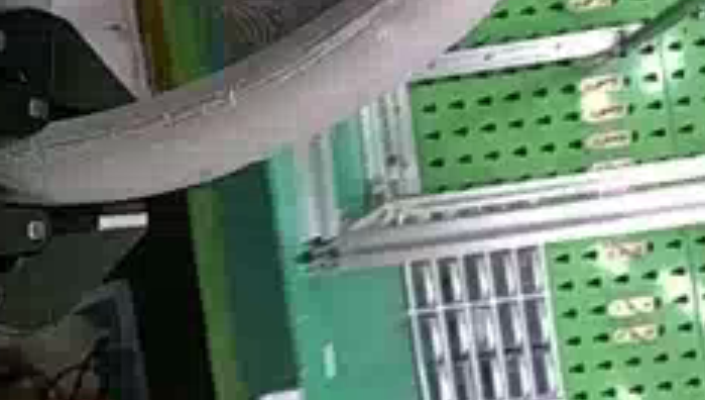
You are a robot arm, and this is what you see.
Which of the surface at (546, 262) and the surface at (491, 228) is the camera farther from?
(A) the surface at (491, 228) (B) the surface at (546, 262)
B
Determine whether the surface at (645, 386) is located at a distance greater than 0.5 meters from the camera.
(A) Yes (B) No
A
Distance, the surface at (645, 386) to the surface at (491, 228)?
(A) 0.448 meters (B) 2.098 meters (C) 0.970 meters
C
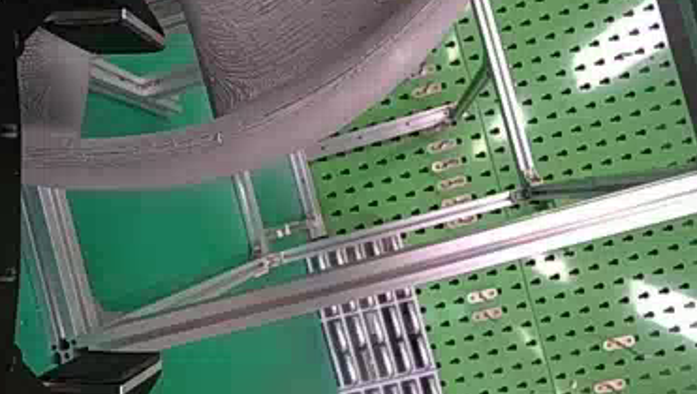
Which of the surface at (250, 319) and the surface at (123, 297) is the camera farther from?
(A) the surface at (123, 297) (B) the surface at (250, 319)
A
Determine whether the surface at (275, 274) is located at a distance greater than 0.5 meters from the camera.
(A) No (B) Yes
B
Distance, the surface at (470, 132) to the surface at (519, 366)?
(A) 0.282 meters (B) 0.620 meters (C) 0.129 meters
B
